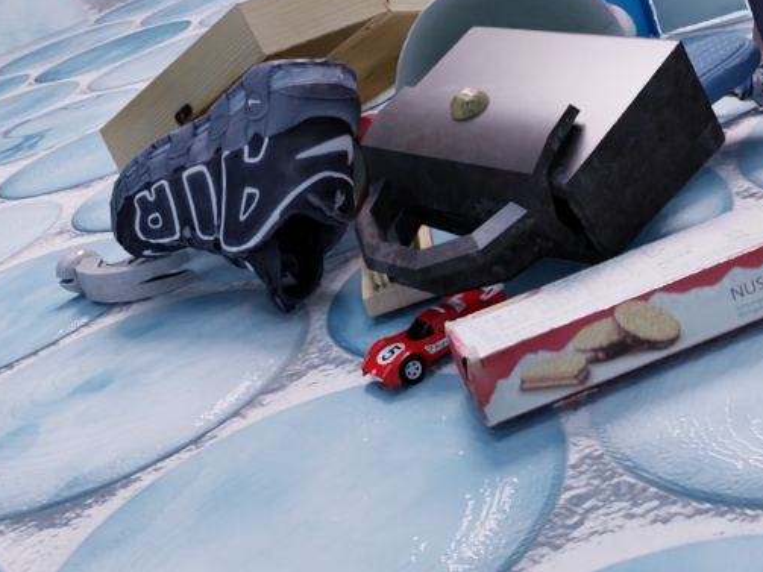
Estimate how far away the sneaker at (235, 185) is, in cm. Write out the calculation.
Edge pixels: (283, 60), (284, 312)
Physical size across the line of sight ≈ 17.7 cm
Size in the image = √((284 − 283)² + (312 − 60)²) = 252 px
Focal length ≈ 1390 px
Distance = focal length × physical size ÷ size in the image = 1390 × 17.7 ÷ 252 = 97.6 cm
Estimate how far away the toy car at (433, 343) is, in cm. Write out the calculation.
Edge pixels: (370, 376), (503, 287)
Physical size across the line of sight ≈ 9.2 cm
Size in the image = √((503 − 370)² + (376 − 287)²) = 160 px
Distance = focal length × physical size ÷ size in the image = 1390 × 9.2 ÷ 160 = 79.9 cm
